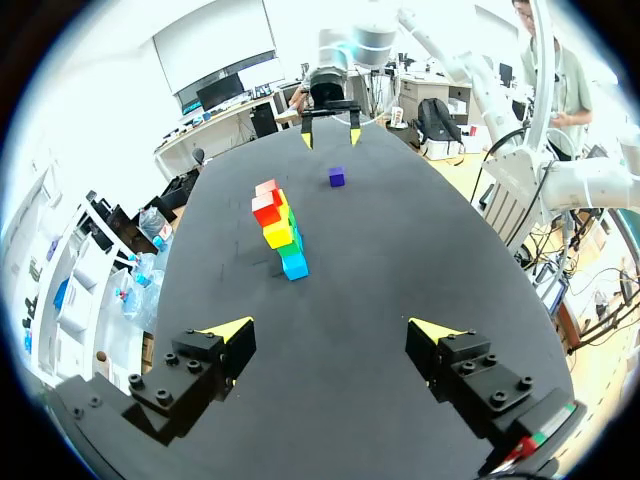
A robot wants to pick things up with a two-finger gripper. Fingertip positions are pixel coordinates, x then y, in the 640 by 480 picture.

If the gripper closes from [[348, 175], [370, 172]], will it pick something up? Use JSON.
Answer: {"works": false, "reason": "misses"}

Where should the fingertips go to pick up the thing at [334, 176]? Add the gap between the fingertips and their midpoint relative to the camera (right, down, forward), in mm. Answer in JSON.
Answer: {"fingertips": [[326, 182], [349, 178]], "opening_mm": 51, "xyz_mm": [18, -140, 447]}

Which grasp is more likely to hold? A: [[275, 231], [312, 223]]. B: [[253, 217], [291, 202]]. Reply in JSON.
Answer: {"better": "B", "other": "slips"}

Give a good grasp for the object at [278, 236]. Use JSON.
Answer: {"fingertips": [[253, 225], [289, 212]]}

